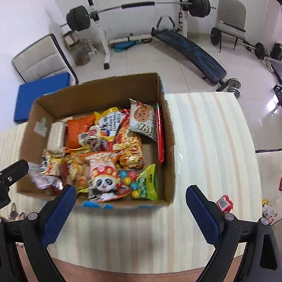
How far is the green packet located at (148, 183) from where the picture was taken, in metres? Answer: 0.267 metres
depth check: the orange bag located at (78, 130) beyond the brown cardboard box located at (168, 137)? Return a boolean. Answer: True
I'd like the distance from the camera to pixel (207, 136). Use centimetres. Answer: 32.7 centimetres
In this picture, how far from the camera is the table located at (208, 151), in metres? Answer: 0.314 metres
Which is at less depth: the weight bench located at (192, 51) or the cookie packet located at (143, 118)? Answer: The cookie packet
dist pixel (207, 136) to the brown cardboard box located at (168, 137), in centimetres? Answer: 14.6 centimetres
